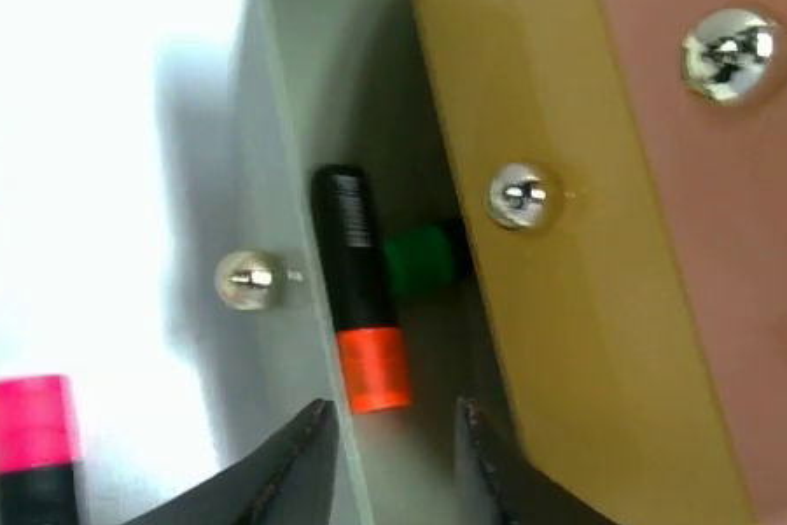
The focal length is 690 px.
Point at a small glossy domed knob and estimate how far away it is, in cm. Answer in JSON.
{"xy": [735, 55], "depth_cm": 14.4}
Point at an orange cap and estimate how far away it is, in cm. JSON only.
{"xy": [375, 357], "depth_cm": 27.1}
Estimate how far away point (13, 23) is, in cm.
28.1
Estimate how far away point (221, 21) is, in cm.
32.9
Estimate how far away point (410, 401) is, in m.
0.283
